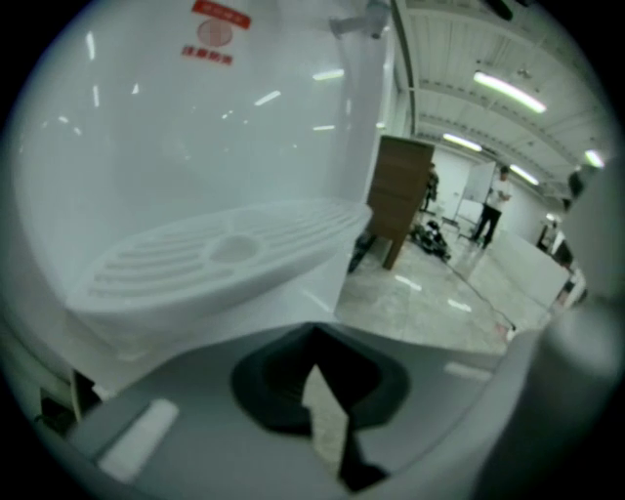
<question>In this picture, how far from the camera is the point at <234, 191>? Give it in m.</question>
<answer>~0.078 m</answer>
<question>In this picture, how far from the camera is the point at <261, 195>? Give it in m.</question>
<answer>~0.094 m</answer>
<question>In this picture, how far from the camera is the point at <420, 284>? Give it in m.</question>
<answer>~0.793 m</answer>
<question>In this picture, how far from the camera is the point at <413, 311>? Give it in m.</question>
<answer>~0.604 m</answer>
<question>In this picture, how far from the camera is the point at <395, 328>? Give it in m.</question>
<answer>~0.518 m</answer>
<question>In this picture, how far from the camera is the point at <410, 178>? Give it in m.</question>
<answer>~0.637 m</answer>
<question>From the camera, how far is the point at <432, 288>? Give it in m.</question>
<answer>~0.772 m</answer>
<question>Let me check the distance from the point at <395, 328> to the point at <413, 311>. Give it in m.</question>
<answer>~0.171 m</answer>
